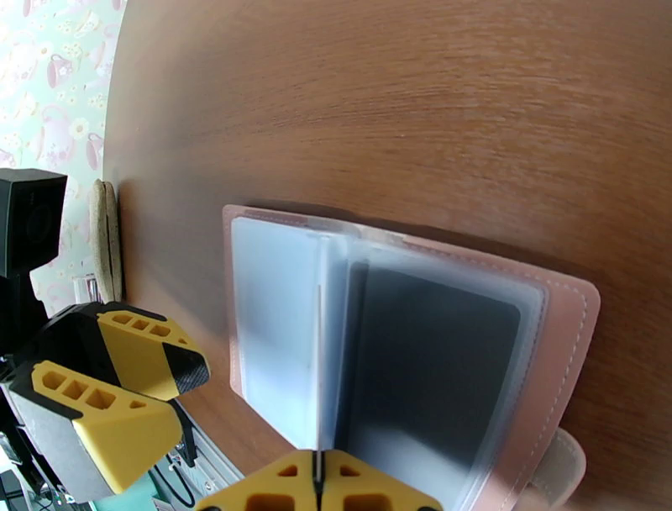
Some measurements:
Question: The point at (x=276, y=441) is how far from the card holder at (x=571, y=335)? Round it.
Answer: 16 centimetres.

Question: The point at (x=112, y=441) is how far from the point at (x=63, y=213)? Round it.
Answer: 57 centimetres.

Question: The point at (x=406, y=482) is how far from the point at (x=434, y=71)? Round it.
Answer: 13 centimetres.

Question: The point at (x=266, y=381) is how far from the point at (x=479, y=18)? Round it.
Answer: 16 centimetres.

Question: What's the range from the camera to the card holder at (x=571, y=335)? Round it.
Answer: 7 centimetres.

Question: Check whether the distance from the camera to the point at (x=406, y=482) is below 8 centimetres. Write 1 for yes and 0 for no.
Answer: 0

